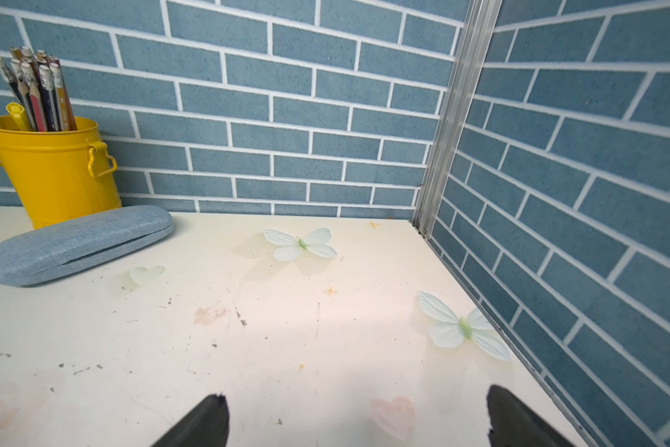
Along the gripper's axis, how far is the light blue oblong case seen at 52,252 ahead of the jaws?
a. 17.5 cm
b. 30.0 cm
a
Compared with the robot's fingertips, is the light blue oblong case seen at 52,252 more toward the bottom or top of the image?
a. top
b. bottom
a
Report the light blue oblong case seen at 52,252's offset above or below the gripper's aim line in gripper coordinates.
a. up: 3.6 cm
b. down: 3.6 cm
b
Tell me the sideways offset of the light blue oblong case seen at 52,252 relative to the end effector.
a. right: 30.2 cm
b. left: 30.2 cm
b
